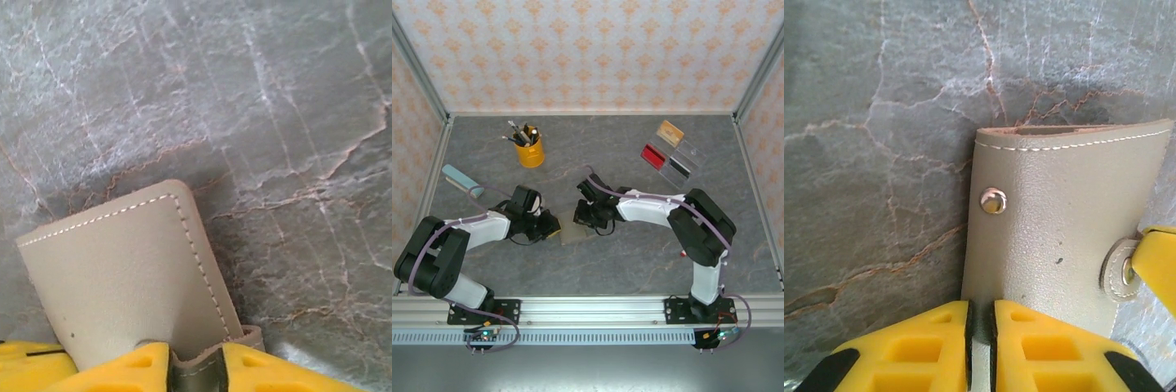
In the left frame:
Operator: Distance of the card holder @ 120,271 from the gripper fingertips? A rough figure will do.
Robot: 32 mm
